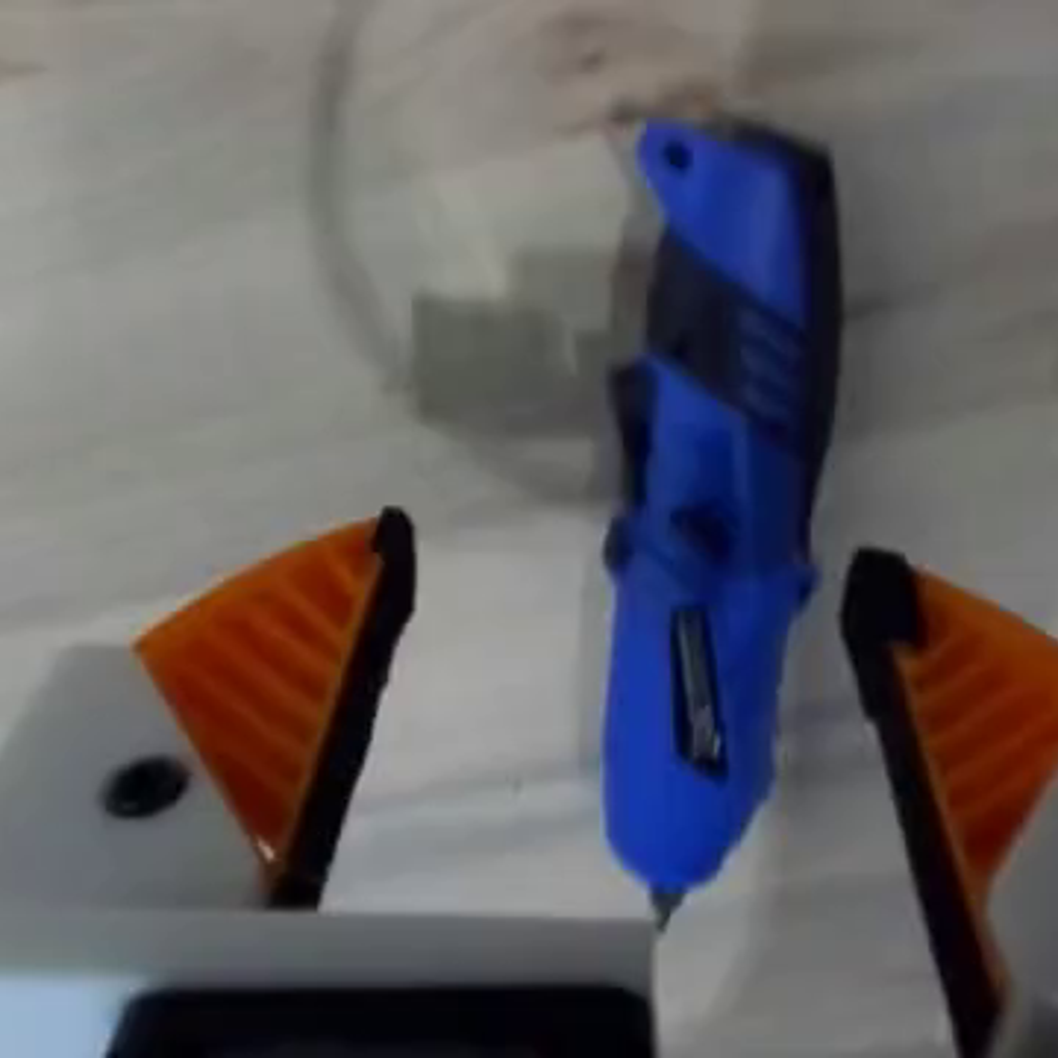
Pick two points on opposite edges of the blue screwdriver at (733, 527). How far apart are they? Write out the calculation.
Actual span ≈ 4.6 cm
Endpoints: (618, 515), (805, 535)
Span in the image = √((805 - 618)² + (535 - 515)²) = 188 px
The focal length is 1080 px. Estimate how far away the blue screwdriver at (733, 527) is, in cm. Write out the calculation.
Distance from the camera = focal length × actual span / span in the image = 1080 × 4.6 / 188 = 26.4 cm
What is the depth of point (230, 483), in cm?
29.8
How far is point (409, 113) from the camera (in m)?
0.257
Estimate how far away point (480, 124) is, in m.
0.258
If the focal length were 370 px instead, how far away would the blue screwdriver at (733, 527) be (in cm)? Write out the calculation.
Distance from the camera = focal length × actual span / span in the image = 370 × 4.6 / 188 = 9.1 cm
